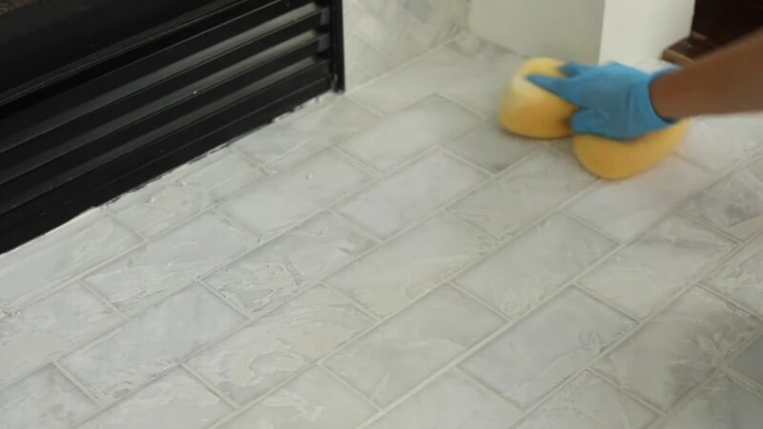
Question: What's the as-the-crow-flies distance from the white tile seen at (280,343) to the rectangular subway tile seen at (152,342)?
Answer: It comes to 0.11 m.

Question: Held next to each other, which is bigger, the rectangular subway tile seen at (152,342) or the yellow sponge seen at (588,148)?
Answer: That's the yellow sponge.

